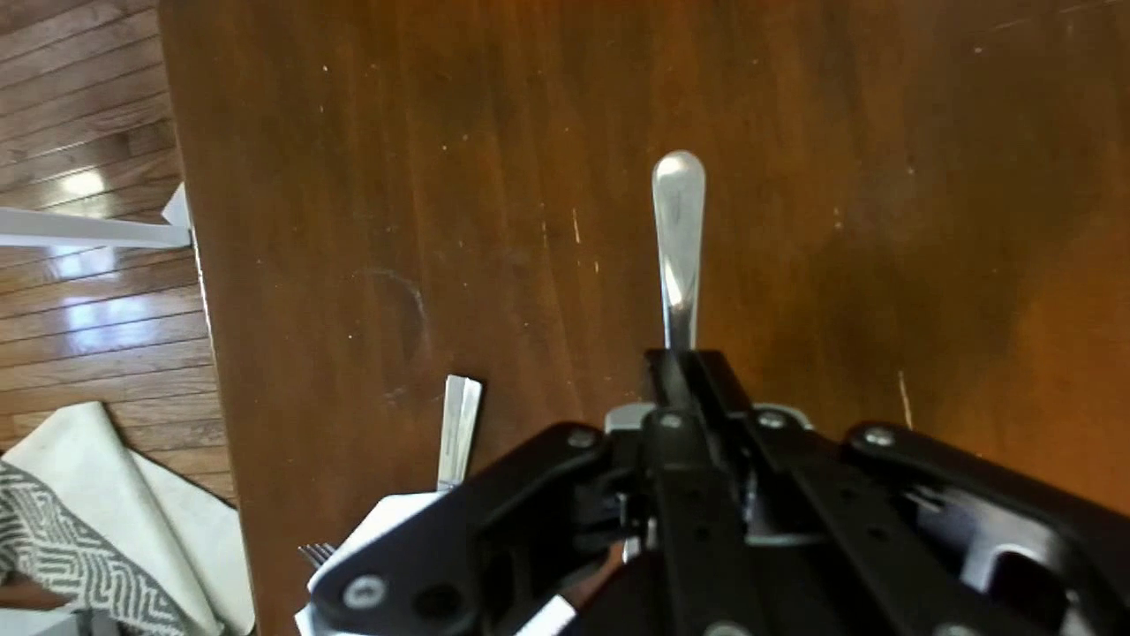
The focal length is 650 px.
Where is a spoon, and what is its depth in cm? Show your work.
Location: (679, 221)
Endpoints: (658, 250), (701, 250)
Span in pixels = 701 - 658 = 43 px
Real span ~ 1.1 cm
Distance = focal length * real span / span in pixels = 650 * 1.1 / 43 = 16.6 cm
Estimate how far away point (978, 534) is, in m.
0.105
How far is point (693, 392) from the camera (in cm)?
15.9
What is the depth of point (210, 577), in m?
1.360
